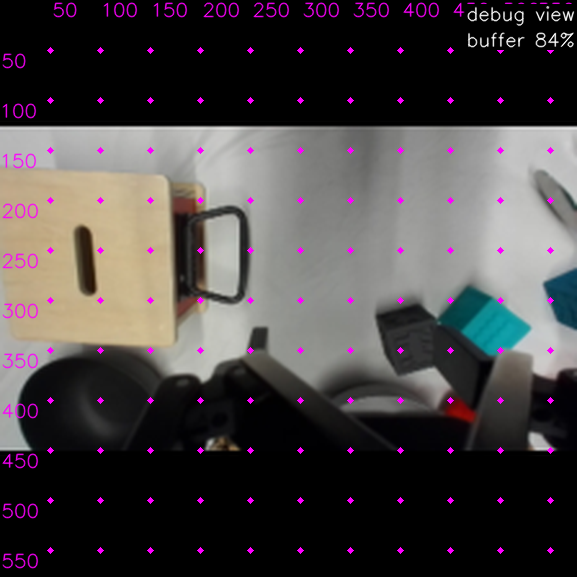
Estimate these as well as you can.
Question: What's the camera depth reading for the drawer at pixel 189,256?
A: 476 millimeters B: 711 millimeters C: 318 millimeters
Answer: C

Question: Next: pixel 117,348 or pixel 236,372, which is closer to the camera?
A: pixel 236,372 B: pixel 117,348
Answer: A

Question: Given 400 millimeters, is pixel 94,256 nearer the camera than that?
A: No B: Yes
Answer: B

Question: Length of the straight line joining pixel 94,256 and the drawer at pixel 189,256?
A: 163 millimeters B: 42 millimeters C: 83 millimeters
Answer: C

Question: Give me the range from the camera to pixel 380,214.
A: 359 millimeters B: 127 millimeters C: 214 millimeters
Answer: A

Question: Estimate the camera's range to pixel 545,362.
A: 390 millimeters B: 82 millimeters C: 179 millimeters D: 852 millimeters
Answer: A

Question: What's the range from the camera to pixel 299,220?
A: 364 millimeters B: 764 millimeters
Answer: A

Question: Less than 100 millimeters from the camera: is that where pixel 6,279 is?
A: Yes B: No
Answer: B

